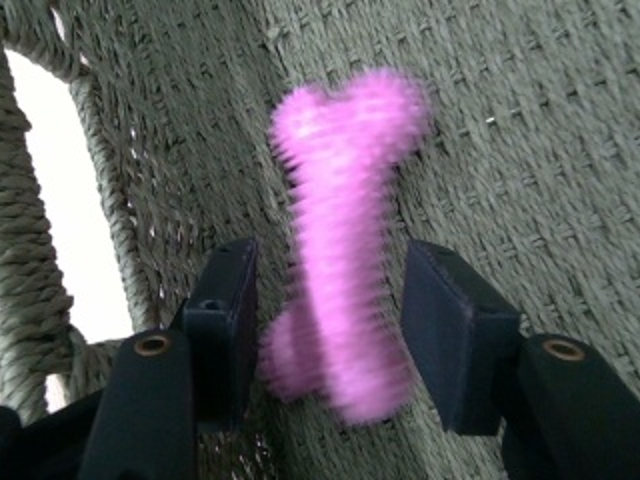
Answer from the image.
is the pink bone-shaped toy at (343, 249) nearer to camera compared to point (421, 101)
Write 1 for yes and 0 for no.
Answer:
1
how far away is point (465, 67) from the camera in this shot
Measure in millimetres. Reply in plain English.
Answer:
The camera is separated from point (465, 67) by 182 millimetres.
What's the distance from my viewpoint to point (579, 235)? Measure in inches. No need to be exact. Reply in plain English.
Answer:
The z-distance from the camera to point (579, 235) is 7 inches.
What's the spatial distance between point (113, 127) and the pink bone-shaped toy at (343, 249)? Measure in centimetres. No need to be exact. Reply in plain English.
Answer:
The real-world distance between point (113, 127) and the pink bone-shaped toy at (343, 249) is approximately 9 centimetres.
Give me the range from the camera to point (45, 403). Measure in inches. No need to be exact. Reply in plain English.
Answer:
Point (45, 403) is at a depth of 3 inches.
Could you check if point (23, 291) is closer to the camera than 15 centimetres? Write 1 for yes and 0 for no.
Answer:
1
